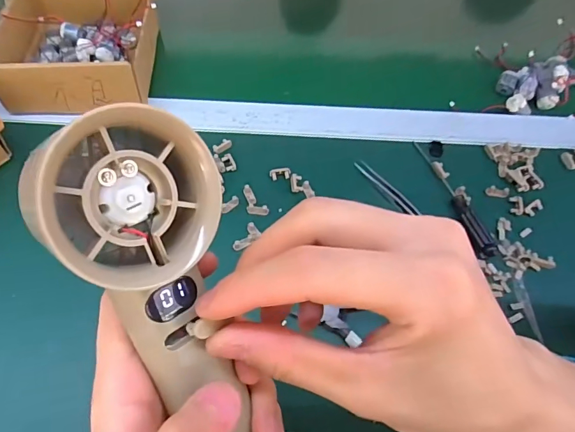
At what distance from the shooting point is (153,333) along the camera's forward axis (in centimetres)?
15.1

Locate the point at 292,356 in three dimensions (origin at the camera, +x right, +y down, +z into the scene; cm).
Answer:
(0.1, 5.1, 14.9)

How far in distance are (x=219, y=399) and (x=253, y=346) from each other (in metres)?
0.02

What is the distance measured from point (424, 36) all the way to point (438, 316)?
1429 millimetres

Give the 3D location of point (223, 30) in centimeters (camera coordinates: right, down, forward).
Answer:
(-22.8, -63.8, 146.4)

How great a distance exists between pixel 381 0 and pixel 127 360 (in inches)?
57.94

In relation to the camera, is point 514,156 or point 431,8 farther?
point 431,8

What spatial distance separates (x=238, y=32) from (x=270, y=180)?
124.0cm

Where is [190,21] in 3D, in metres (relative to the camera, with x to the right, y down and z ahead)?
(-0.337, -0.662, 1.435)

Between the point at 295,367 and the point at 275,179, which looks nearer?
the point at 295,367

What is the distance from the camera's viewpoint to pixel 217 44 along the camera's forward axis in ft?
4.90

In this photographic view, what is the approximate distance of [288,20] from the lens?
1433mm

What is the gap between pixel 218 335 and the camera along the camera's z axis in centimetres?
15.0

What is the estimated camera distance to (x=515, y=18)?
1.18 m

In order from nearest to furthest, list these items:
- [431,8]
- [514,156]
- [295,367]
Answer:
[295,367], [514,156], [431,8]

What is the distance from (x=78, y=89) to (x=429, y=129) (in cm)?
35.0

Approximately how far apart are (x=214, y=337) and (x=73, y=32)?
417mm

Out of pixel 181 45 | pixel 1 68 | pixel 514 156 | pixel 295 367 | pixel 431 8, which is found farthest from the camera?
pixel 181 45

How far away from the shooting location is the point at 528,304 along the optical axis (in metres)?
0.34

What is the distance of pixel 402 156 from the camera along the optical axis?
0.42m

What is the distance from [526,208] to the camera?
394 millimetres

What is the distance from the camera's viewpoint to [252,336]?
0.492ft

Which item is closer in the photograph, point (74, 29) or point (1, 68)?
point (1, 68)
